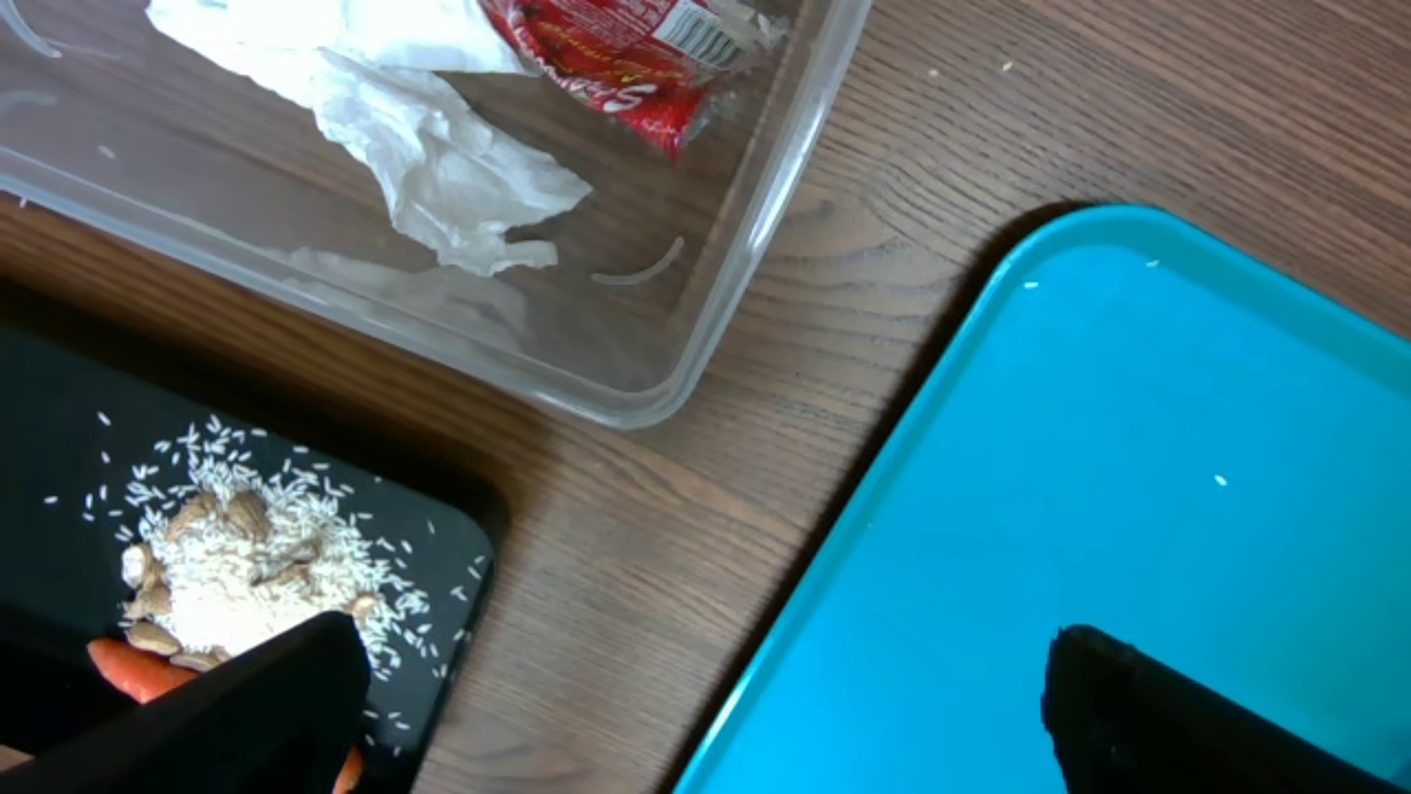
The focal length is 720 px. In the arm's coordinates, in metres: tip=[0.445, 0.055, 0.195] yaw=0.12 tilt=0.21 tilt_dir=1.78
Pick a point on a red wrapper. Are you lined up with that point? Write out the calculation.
Red wrapper: pixel (618, 54)
Going straight down, the gripper lands at: (717, 361)
Gap right in the image ≈ -0.032 m
Gap up in the image ≈ 0.106 m
Image right, in the arm's axes = (cos(yaw), sin(yaw)) = (cos(0.12), sin(0.12)) = (0.993, 0.120)
Image up, in the arm's axes = (-sin(yaw), cos(yaw)) = (-0.120, 0.993)
Move = gap right × image right + gap up × image up = -0.032 × (0.993, 0.120) + 0.106 × (-0.120, 0.993) = (-0.044, 0.101) m
Goal = tip + move = (0.445, 0.055) + (-0.044, 0.101) = (0.401, 0.156) m
Distance to move = √((-0.044)² + 0.101²) = 0.110 m
Lined up (within 0.02 m)? 0.110 ≥ 0.02, so no
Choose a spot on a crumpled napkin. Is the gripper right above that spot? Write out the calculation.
Crumpled napkin: pixel (419, 122)
Going straight down, the gripper lands at: (717, 361)
Gap right in the image ≈ -0.094 m
Gap up in the image ≈ 0.085 m
Image right, in the arm's axes = (cos(yaw), sin(yaw)) = (cos(0.12), sin(0.12)) = (0.993, 0.120)
Image up, in the arm's axes = (-sin(yaw), cos(yaw)) = (-0.120, 0.993)
Move = gap right × image right + gap up × image up = -0.094 × (0.993, 0.120) + 0.085 × (-0.120, 0.993) = (-0.104, 0.073) m
Goal = tip + move = (0.445, 0.055) + (-0.104, 0.073) = (0.341, 0.128) m
Distance to move = √((-0.104)² + 0.073²) = 0.127 m
Lined up (within 0.02 m)? 0.127 ≥ 0.02, so no
